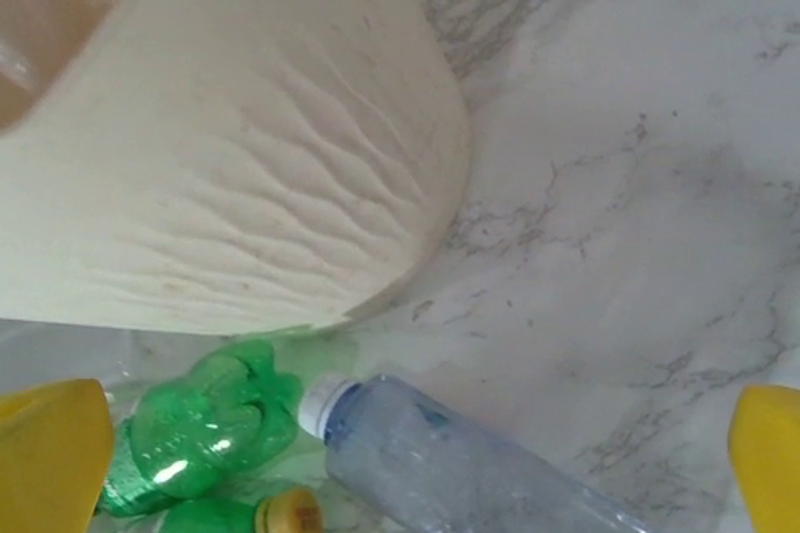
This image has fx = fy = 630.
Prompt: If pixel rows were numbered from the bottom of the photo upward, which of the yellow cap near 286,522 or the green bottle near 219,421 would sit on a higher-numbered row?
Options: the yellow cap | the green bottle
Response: the green bottle

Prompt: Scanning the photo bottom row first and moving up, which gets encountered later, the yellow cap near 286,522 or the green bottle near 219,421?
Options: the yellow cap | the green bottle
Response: the green bottle

